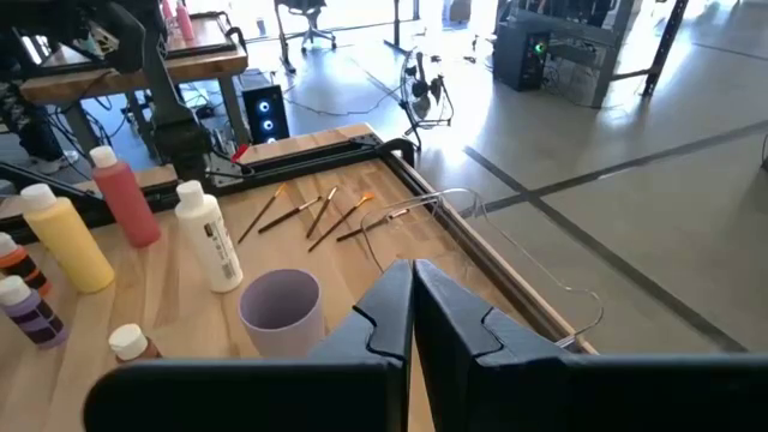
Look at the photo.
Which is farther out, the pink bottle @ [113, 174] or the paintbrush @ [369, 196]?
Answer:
paintbrush
